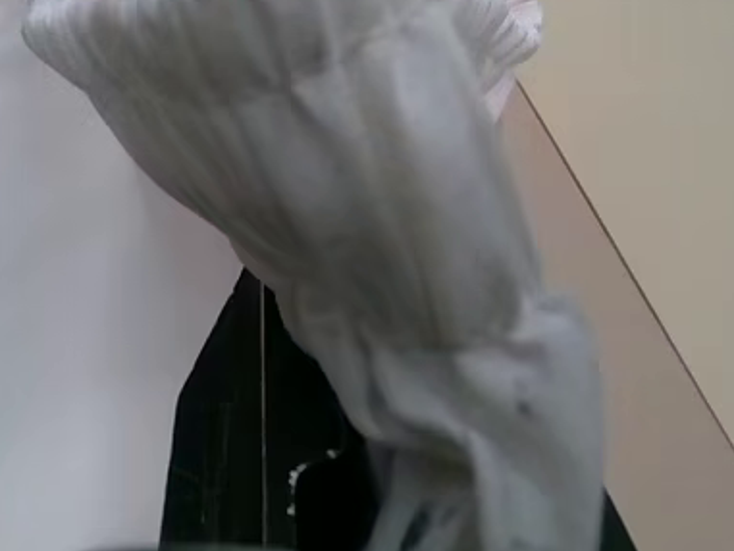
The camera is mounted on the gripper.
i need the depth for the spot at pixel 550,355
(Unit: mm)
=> 80 mm
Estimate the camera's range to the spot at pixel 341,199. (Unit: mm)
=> 76 mm
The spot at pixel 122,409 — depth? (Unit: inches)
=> 7.9 in
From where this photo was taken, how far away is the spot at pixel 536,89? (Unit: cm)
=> 30.4 cm
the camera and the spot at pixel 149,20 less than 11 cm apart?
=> yes
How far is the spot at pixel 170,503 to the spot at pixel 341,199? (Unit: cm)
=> 3.3 cm
